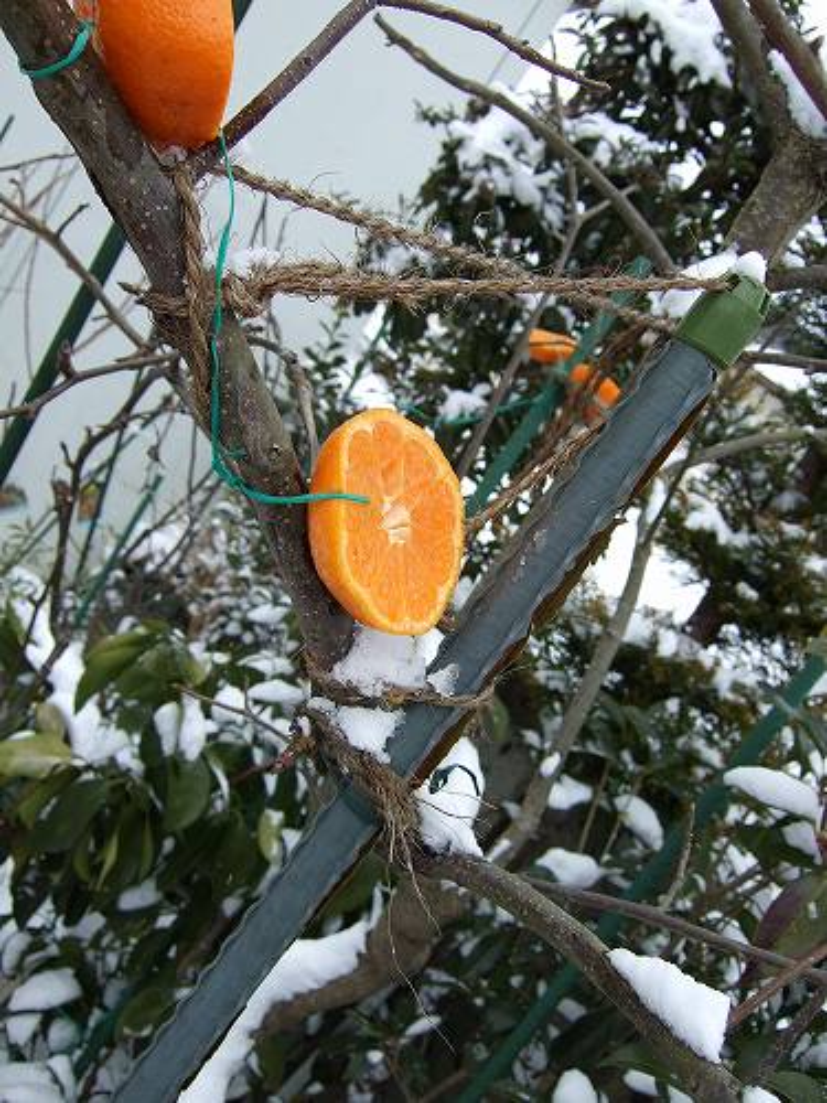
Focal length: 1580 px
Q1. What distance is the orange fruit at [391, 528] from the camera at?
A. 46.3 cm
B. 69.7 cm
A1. A

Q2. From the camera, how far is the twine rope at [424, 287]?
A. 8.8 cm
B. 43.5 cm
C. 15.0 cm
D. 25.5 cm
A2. B

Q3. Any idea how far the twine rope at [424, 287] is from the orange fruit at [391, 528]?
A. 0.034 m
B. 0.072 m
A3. B

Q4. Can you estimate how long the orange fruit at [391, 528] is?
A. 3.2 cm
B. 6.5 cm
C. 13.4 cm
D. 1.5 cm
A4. B

